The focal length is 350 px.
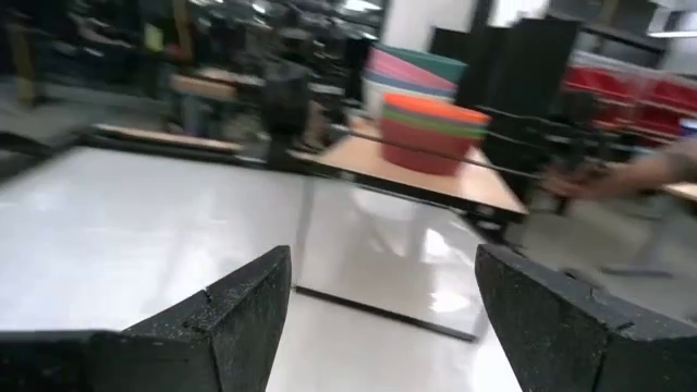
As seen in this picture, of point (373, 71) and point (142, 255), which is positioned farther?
point (373, 71)

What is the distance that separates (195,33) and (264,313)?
4.055 metres

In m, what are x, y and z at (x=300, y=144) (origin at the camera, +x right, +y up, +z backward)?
(-0.114, 0.122, -0.778)

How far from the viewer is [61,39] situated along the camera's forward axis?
133.12 inches

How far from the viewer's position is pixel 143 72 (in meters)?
3.570

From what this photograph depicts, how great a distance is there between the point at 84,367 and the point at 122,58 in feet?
14.370

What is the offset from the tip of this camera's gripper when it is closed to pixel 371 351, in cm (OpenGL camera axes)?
(0.9, -12.4, -22.3)

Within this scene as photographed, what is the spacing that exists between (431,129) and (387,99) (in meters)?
0.068

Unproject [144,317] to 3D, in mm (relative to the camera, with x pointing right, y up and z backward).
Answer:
(-186, -106, -314)

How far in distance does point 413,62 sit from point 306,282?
1.188ft

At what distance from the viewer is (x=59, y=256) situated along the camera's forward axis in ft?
1.193

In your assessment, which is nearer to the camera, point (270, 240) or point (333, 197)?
point (270, 240)

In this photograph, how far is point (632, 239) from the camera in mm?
3671

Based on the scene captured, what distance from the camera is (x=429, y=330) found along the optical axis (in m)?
0.379

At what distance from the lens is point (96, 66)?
3508 millimetres

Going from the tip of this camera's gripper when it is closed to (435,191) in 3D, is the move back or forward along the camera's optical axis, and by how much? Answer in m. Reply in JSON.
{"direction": "forward", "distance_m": 0.238}

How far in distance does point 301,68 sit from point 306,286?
1.209ft

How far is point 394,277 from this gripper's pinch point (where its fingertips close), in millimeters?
366

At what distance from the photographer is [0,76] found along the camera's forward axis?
3.331m

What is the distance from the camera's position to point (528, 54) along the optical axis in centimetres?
234.4

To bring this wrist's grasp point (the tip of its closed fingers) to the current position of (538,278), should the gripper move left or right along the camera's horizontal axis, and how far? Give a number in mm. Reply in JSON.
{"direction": "right", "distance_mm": 32}

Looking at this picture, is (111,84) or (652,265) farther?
(111,84)

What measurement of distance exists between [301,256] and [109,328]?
22.0cm

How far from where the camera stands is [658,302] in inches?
99.49

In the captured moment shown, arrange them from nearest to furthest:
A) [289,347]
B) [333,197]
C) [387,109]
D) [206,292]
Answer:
[206,292] < [289,347] < [387,109] < [333,197]

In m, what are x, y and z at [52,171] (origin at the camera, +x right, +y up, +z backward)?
(-0.466, 0.044, -0.542)

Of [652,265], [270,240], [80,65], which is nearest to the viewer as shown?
[270,240]
